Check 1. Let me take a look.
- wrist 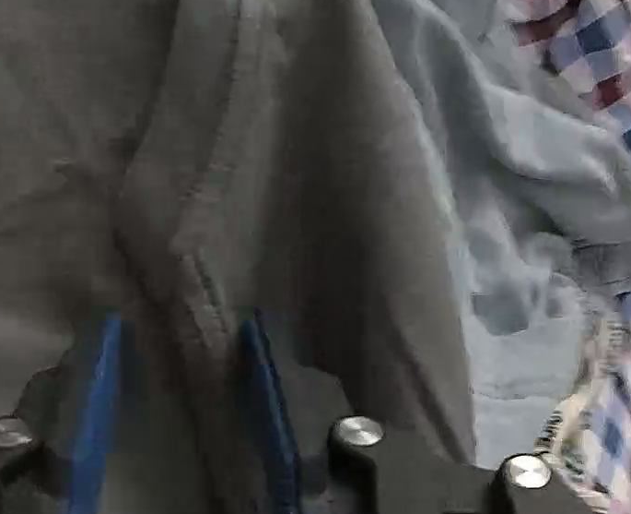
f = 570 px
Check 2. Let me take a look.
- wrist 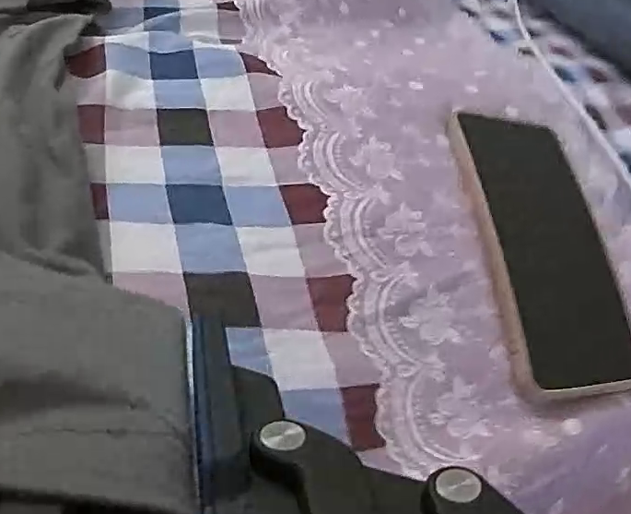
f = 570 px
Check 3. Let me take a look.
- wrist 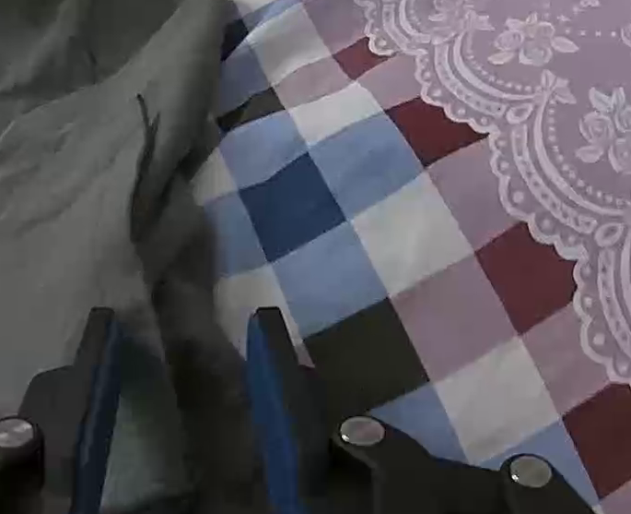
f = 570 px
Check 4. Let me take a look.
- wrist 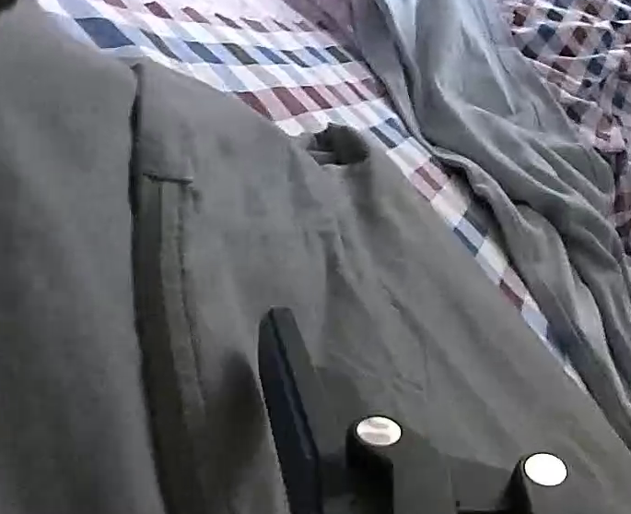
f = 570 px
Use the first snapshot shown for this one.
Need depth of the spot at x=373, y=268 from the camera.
0.121 metres

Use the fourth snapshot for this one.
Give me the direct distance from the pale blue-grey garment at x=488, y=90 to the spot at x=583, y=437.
0.459 metres

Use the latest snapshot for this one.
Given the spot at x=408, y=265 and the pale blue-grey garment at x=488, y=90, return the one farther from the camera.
The pale blue-grey garment at x=488, y=90

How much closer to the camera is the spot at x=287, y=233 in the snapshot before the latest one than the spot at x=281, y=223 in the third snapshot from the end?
0.077 metres

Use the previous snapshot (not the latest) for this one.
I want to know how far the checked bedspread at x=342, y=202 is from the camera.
0.155 metres

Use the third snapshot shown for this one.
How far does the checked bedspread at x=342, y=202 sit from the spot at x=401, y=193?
0.017 metres

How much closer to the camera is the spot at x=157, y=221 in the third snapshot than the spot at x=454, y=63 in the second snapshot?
0.215 metres

